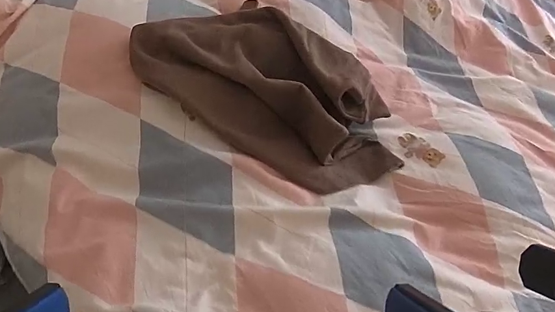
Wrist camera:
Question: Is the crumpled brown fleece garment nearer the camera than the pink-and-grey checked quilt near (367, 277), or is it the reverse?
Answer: The pink-and-grey checked quilt is the nearer one.

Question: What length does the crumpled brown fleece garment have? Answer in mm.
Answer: 403 mm.

